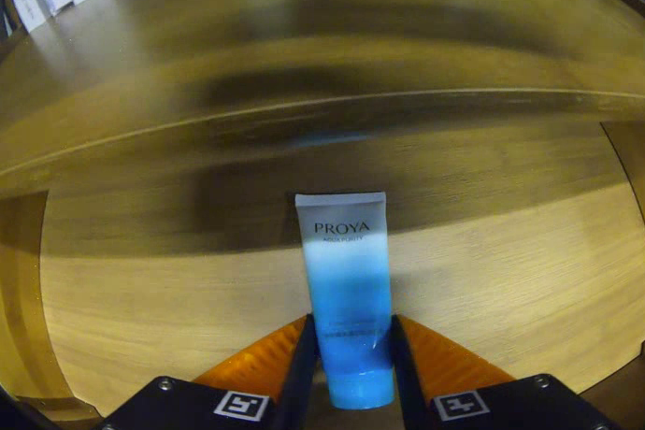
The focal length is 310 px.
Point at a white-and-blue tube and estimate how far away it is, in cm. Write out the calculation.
Pixel: (346, 284)
Edge pixels: (311, 303), (391, 299)
Size in the image = sqrt((391 - 311)^2 + (303 - 299)^2) = 80 px
Actual size ≈ 3.7 cm
Depth = focal length * actual size / size in the image = 310 * 3.7 / 80 = 14.3 cm
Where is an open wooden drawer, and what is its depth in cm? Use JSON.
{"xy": [523, 284], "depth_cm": 15.0}
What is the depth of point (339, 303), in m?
0.132
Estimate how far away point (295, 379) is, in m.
0.088
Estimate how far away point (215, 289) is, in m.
0.147
